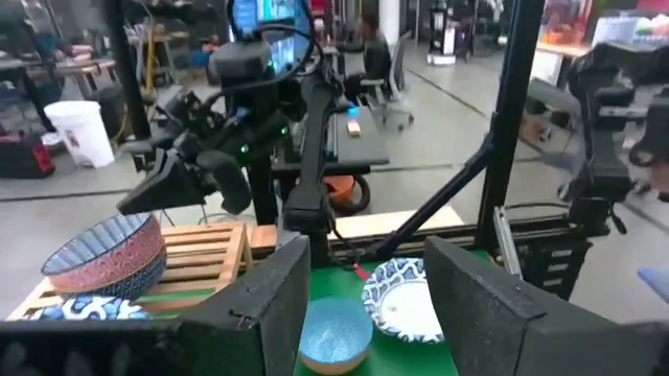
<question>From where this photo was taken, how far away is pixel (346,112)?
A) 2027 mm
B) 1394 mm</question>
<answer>B) 1394 mm</answer>
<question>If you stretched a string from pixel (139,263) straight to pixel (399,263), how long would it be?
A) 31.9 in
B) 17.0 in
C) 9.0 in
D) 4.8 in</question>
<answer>B) 17.0 in</answer>
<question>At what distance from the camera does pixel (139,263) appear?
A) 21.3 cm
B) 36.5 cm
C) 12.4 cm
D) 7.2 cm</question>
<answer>B) 36.5 cm</answer>
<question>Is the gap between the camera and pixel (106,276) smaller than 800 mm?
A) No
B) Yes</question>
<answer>B) Yes</answer>
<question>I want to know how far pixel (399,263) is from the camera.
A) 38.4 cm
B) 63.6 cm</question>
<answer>B) 63.6 cm</answer>
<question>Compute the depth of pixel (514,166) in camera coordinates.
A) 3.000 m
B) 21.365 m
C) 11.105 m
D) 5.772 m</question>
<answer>A) 3.000 m</answer>
